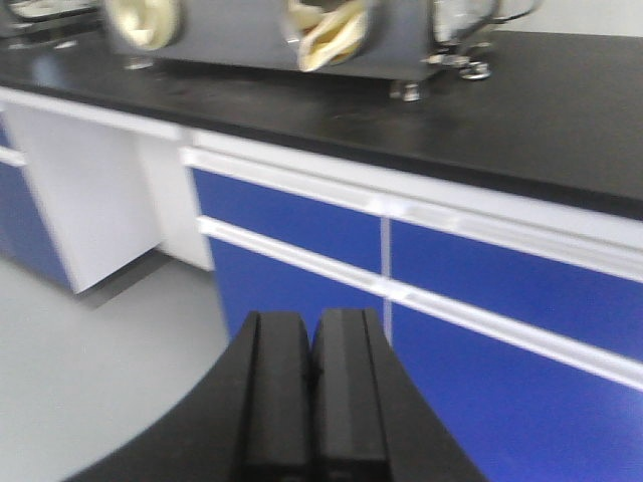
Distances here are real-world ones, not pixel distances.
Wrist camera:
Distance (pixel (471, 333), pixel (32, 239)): 131.9 cm.
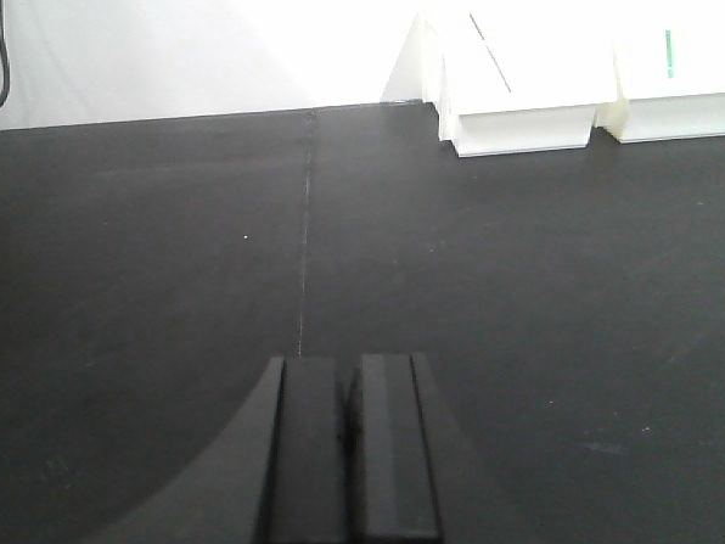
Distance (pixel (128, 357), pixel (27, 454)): 7.9 cm.
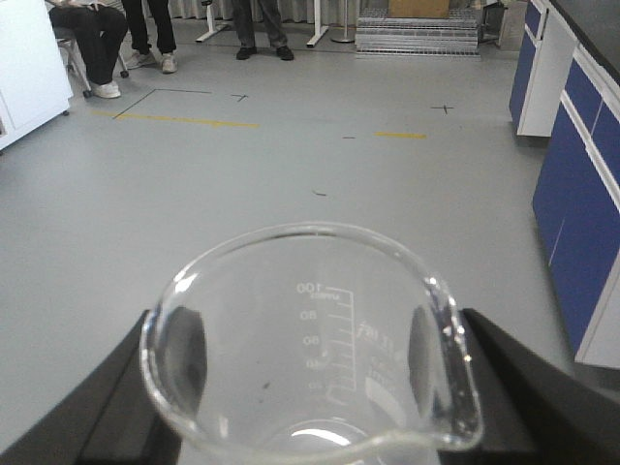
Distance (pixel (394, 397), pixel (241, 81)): 355.2 cm.
